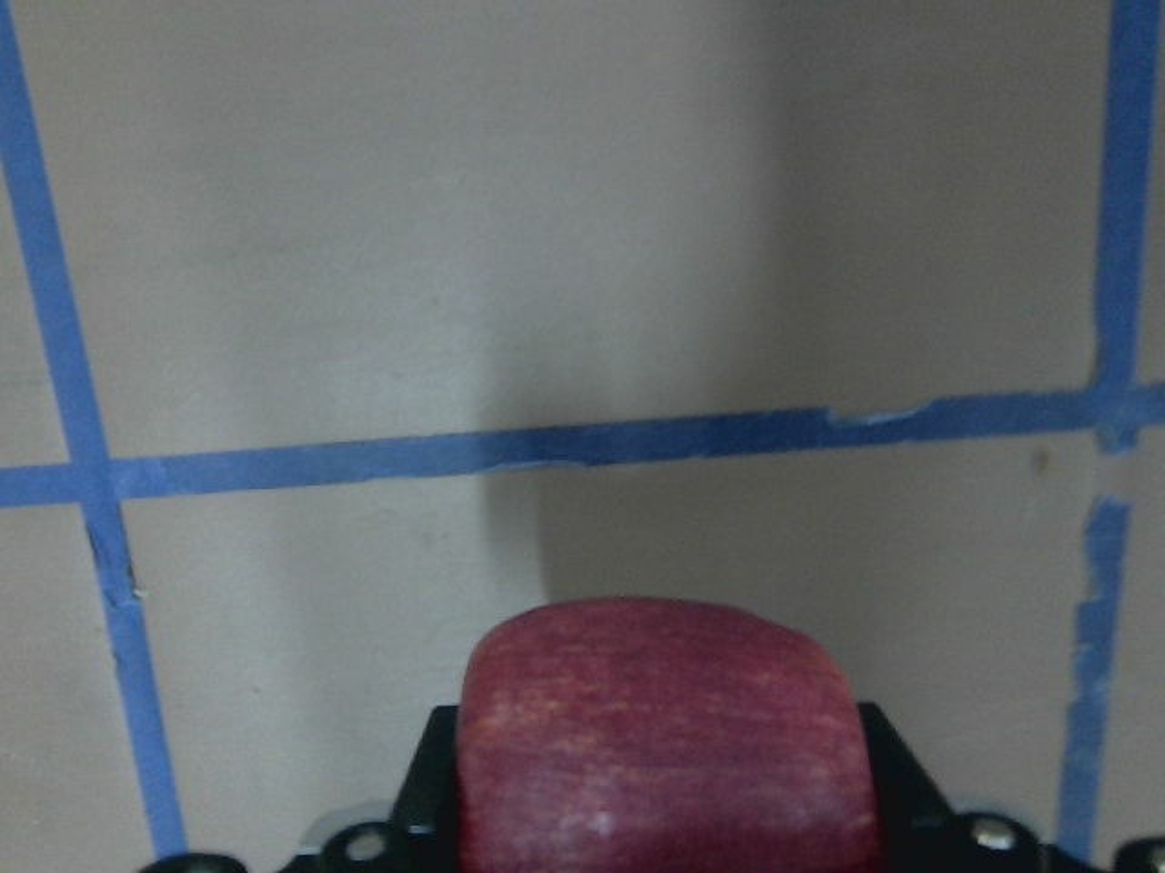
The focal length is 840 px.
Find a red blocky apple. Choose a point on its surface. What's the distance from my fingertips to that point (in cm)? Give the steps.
Where the fingertips would meet: pixel (652, 742), depth ≈ 16.0 cm
Red blocky apple: pixel (641, 735), depth ≈ 13.5 cm
Ahead = object depth − fingertip depth = 13.5 − 16.0 = -2.5 cm
Right of the fingertips ≈ -0.4 cm
Down from the fingertips ≈ -1.0 cm
Straight-line distance = √(ahead² + right² + down²) = √((-2.5)² + (-0.4)² + (-1.0)²) = 2.7 cm
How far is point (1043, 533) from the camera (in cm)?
19.9
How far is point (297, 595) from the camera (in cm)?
21.2
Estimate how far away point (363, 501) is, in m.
0.205
